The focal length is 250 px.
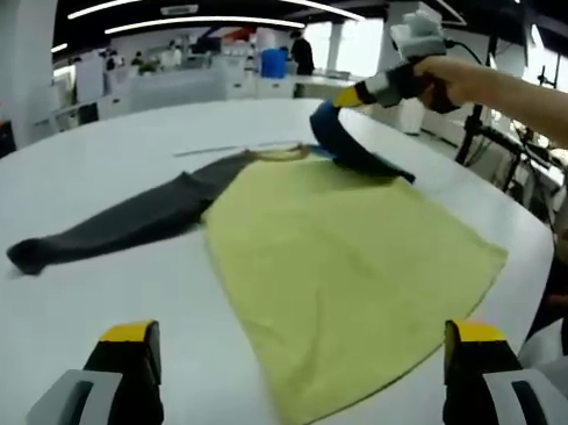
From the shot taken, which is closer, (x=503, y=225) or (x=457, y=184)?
(x=503, y=225)

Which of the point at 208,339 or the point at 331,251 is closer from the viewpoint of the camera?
the point at 208,339

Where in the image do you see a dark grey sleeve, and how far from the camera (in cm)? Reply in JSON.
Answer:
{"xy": [116, 225], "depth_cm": 26.0}

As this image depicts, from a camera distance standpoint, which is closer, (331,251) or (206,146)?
(331,251)

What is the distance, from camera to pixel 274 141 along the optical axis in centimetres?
55.0

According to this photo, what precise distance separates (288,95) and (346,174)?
2.394 meters

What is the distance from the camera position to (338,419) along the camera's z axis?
0.119 m

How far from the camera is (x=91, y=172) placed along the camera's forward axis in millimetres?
389

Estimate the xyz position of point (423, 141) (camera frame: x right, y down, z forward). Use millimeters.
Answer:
(2446, -1295, 3745)

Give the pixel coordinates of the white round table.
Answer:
(58, 307)

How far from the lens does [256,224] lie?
0.286m

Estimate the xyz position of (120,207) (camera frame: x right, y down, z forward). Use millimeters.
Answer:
(-234, -9, 295)

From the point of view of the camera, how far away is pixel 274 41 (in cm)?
519.6

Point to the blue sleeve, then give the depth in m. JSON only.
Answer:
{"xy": [354, 151], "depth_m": 0.400}

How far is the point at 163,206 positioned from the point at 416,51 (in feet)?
1.262

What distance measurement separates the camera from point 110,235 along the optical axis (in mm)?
245

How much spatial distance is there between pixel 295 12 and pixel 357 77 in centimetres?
254.8

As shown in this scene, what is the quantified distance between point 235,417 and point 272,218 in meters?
0.221

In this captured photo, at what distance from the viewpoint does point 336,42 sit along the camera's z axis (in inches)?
195.80

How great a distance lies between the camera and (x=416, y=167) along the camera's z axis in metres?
0.511
